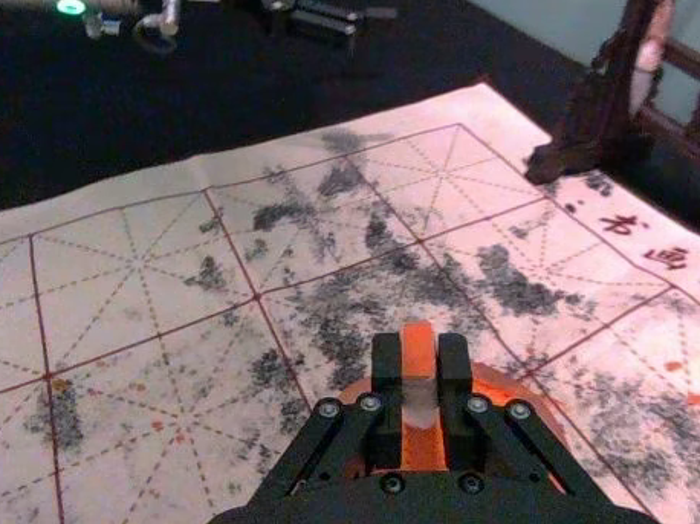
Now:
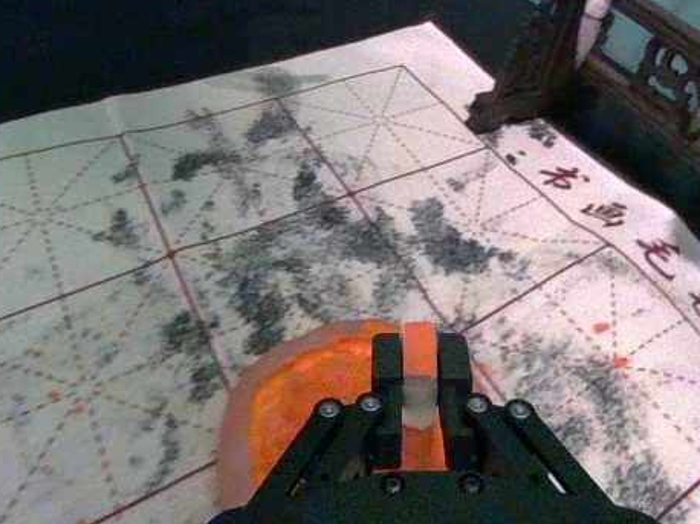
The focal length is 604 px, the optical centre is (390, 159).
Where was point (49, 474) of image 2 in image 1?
[156, 497]
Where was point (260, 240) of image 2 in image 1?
[338, 284]
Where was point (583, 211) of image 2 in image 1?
[644, 256]
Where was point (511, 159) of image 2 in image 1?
[570, 208]
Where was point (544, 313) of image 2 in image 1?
[615, 352]
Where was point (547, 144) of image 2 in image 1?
[605, 193]
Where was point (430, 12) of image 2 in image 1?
[483, 75]
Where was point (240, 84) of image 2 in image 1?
[310, 143]
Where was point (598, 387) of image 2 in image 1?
[674, 423]
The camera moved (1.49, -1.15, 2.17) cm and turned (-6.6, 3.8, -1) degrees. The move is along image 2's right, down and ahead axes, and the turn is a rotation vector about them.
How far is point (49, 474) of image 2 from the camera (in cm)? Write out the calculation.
Match in image 1: (156, 497)
Lens distortion: small
Without the rotation = (156, 497) rotated by (6.6, -3.8, 1) degrees = (118, 414)
Parallax in x = 118 - 49 = 69 px
Pixels from centre = 118 - 390 = -272 px
Depth = (focal length * move right - pixels from centre * move ahead) / parallax = (604 * 1.49 - (-272) * 2.17) / 69 = (899.96 - (-590.24)) / 69 = 1490.2 / 69 = 21.6 cm
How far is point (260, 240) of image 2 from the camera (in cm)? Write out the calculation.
Match in image 1: (338, 284)
Lens distortion: small
Without the rotation = (338, 284) rotated by (6.6, -3.8, 1) degrees = (297, 212)
Parallax in x = 297 - 260 = 37 px
Pixels from centre = 297 - 390 = -93 px
Depth = (focal length * move right - pixels from centre * move ahead) / parallax = (604 * 1.49 - (-93) * 2.17) / 37 = (899.96 - (-201.81)) / 37 = 1101.77 / 37 = 29.8 cm
